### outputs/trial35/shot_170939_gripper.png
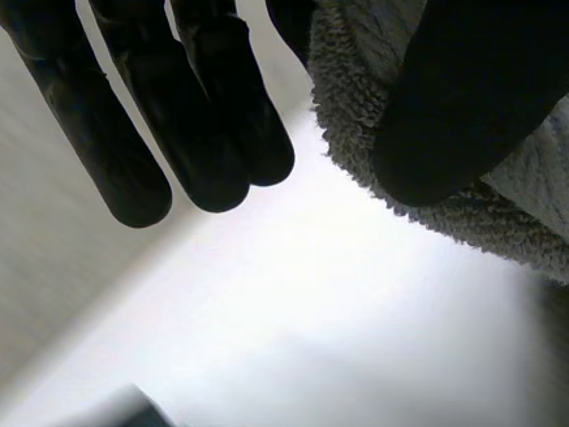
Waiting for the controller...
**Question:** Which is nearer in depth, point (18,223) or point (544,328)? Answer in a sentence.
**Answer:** Between point (18,223) and point (544,328), the one that comes first in depth is point (544,328).

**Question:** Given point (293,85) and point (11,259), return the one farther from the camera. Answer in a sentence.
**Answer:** Out of point (293,85) and point (11,259), the one further from the camera is point (293,85).

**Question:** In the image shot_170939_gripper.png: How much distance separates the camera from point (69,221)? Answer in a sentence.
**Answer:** From the lens, point (69,221) is about 58.5 centimetres away.

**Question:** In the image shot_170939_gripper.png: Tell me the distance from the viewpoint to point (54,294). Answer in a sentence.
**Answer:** Point (54,294) has a depth from the camera of 58.2 centimetres.

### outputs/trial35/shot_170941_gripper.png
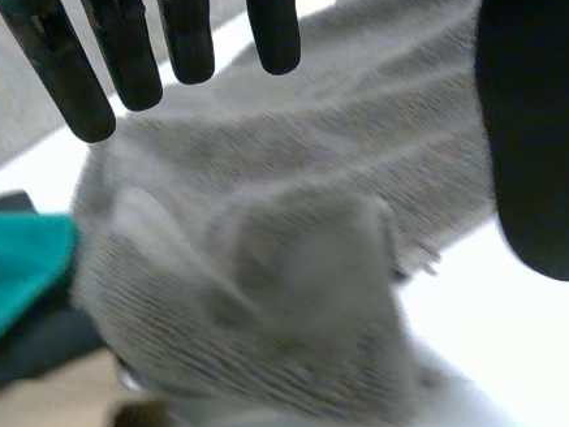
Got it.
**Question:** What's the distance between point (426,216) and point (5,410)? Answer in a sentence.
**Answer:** The Euclidean distance from point (426,216) to point (5,410) measures 19.2 centimetres.

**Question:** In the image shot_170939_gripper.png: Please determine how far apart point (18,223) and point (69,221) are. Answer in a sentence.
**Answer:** The real-world distance between point (18,223) and point (69,221) is approximately 5.3 centimetres.

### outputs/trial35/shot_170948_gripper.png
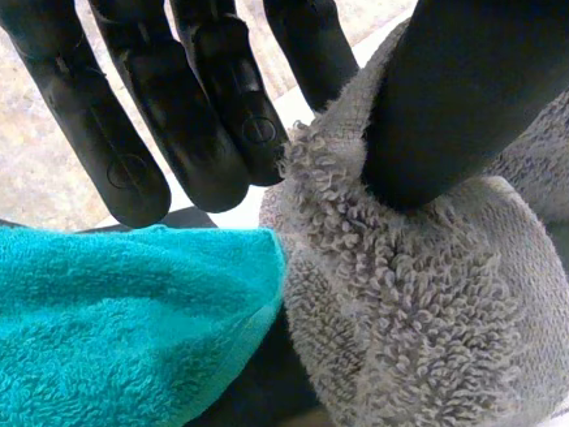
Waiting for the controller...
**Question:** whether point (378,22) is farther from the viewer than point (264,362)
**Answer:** yes

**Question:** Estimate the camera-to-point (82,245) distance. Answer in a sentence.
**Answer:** Along the camera's viewing axis, point (82,245) is 21.7 centimetres out.

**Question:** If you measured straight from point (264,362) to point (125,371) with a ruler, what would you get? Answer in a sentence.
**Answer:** The segment joining point (264,362) and point (125,371) has a length of 5.2 centimetres.

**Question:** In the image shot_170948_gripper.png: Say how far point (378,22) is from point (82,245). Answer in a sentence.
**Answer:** The real-world distance between point (378,22) and point (82,245) is approximately 61.8 centimetres.

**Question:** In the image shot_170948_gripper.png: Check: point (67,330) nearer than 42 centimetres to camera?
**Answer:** yes

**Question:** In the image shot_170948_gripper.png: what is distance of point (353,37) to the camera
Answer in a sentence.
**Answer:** In camera coordinates, point (353,37) has a depth of 71.3 centimetres.

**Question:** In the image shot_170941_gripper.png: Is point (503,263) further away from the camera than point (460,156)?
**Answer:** no

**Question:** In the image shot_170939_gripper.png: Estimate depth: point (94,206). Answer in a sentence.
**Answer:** The range from the camera to point (94,206) is 59.8 centimetres.

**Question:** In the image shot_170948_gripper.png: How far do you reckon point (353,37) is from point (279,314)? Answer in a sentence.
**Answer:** Measured point to point, point (353,37) and point (279,314) are 59.3 centimetres apart.

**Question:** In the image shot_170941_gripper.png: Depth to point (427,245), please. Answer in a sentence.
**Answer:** Relative to the camera, point (427,245) sits at a depth of 22.2 centimetres.

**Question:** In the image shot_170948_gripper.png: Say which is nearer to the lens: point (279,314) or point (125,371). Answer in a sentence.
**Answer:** Of point (279,314) and point (125,371), nearest the camera position is point (125,371).

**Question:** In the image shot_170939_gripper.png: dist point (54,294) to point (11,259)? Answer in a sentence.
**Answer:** The distance separating point (54,294) and point (11,259) is roughly 6.2 centimetres.

